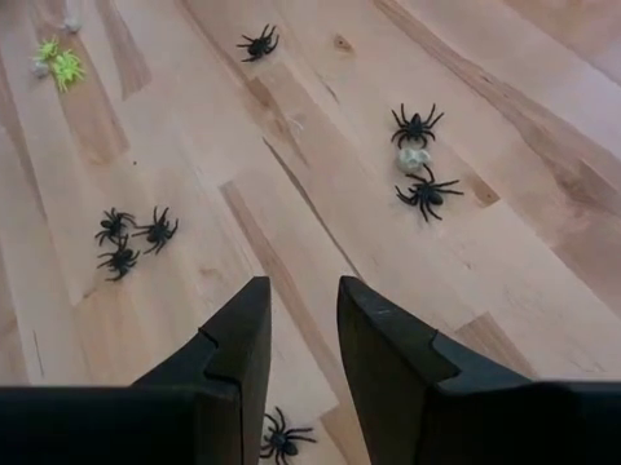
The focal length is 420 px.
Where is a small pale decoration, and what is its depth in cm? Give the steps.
Pixel: (412, 156)
Opposite edges: (396, 160), (430, 160)
Size in the image = 430 - 396 = 34 px
Physical size ≈ 1.9 cm
Distance from the camera = focal length · physical size / size in the image = 420 · 1.9 / 34 = 23.5 cm
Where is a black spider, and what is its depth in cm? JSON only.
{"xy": [282, 443], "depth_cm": 21.8}
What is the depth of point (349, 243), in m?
0.24
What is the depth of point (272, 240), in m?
0.26
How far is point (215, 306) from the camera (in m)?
0.26
